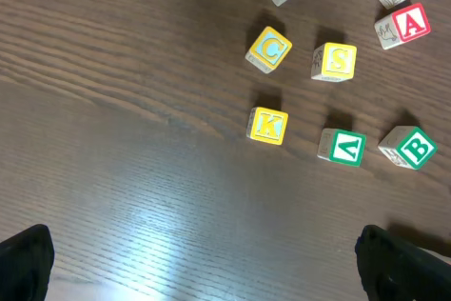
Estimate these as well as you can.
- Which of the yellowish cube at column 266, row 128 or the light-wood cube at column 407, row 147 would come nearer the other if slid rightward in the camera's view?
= the yellowish cube
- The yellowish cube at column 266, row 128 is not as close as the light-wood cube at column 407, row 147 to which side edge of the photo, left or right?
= right
